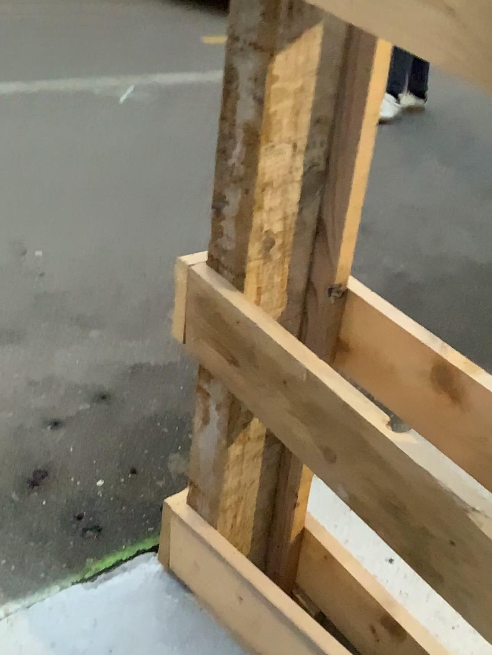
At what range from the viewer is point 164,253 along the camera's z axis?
2.70 meters

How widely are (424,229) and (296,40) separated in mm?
2166

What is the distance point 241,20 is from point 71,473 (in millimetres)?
996

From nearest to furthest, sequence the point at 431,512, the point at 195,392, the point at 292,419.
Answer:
1. the point at 431,512
2. the point at 292,419
3. the point at 195,392

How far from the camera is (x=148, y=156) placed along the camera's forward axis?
3.56 meters

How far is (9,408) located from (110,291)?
651 millimetres

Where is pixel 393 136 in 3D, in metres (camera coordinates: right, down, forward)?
(0.72, -0.93, 4.00)

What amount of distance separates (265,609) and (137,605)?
0.25m

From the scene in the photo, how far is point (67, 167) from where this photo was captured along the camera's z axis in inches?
132

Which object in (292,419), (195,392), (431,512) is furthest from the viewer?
(195,392)

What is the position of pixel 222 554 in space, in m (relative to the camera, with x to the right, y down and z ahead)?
(-0.04, 0.34, 1.24)

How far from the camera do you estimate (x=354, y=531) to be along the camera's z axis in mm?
1478

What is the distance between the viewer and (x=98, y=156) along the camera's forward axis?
352 cm

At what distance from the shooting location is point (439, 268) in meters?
2.70

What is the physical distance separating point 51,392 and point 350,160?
1.08 m

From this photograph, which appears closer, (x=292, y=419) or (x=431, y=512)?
(x=431, y=512)

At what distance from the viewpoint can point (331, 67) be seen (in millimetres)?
969

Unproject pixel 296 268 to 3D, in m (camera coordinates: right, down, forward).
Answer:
(0.07, -0.08, 1.12)

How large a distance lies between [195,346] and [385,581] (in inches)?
24.1

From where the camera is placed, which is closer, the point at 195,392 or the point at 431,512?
the point at 431,512

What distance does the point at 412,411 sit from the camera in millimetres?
1100

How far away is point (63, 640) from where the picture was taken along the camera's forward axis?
124 cm
